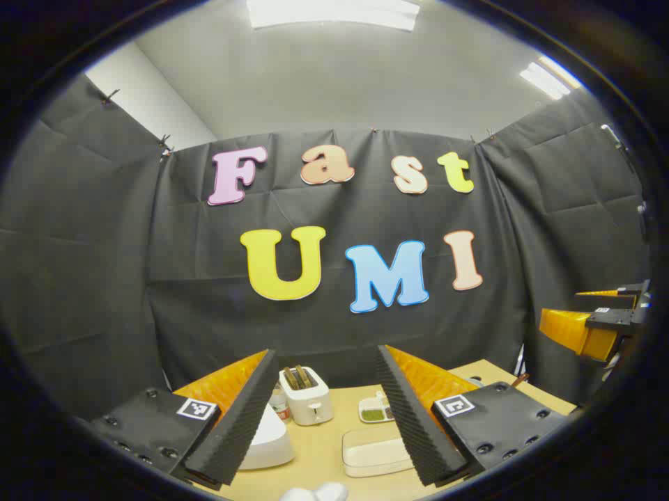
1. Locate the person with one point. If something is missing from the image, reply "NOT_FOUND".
NOT_FOUND
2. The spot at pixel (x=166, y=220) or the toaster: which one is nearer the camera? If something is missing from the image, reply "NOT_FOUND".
the toaster
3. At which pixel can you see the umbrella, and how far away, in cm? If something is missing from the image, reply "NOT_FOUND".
NOT_FOUND
